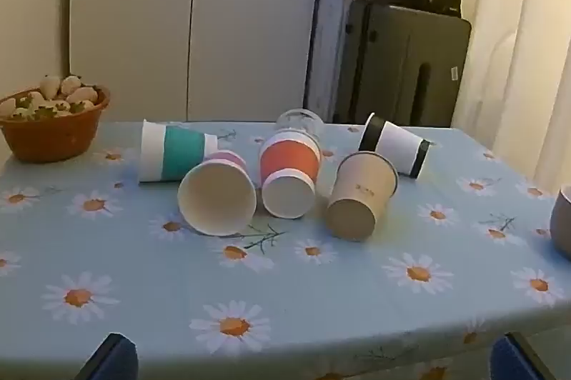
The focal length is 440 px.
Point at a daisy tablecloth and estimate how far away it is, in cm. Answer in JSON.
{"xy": [144, 281], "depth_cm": 34.8}
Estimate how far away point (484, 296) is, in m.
0.388
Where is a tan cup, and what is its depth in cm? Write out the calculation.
Pixel: (361, 196)
Opposite edges: (332, 187), (386, 204)
Size in the image = √((386 - 332)² + (204 - 187)²) = 57 px
True size ≈ 5.6 cm
Depth = focal length × true size / size in the image = 440 × 5.6 / 57 = 43.2 cm
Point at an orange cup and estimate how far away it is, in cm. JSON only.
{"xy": [290, 174], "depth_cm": 44.2}
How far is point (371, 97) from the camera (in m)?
1.468
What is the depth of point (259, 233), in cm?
43.7
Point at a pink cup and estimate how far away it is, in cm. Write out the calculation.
Pixel: (216, 197)
Opposite edges: (177, 193), (256, 193)
Size in the image = 256 - 177 = 79 px
True size ≈ 7.5 cm
Depth = focal length × true size / size in the image = 440 × 7.5 / 79 = 41.8 cm
